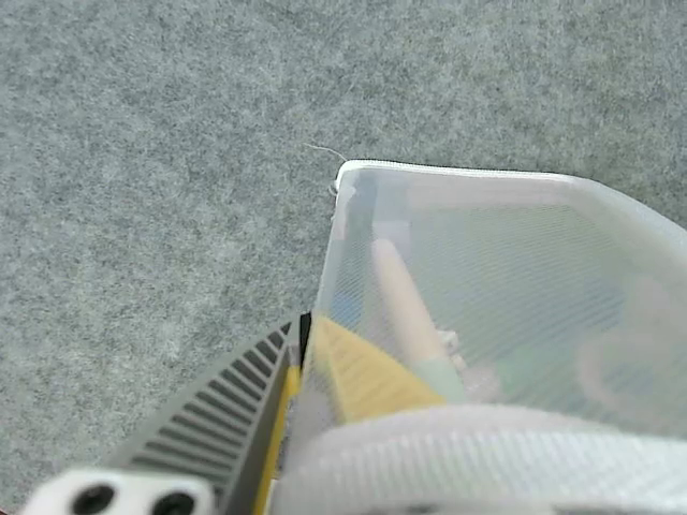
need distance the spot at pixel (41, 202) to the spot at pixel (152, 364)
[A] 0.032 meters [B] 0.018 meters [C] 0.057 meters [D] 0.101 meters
D
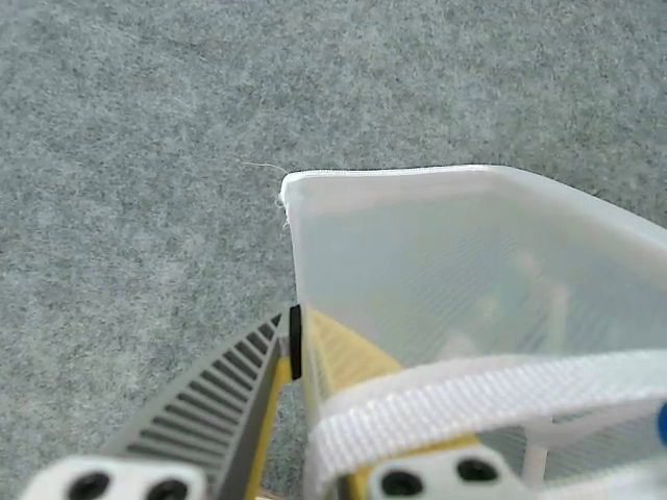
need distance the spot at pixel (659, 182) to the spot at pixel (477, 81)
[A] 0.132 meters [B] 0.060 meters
A
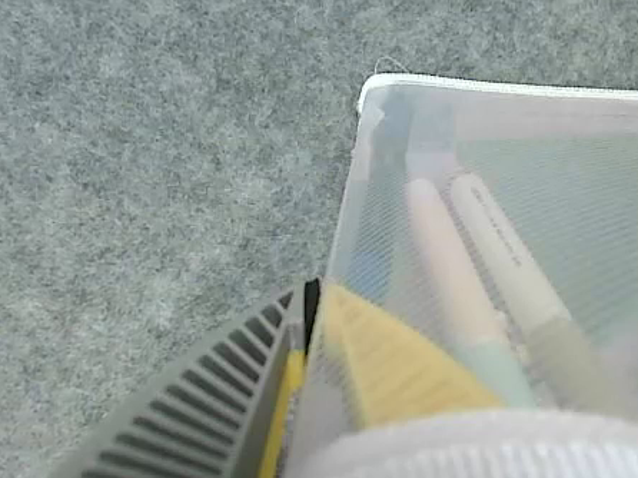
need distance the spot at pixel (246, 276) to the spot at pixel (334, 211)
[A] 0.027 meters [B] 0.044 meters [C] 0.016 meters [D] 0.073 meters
B
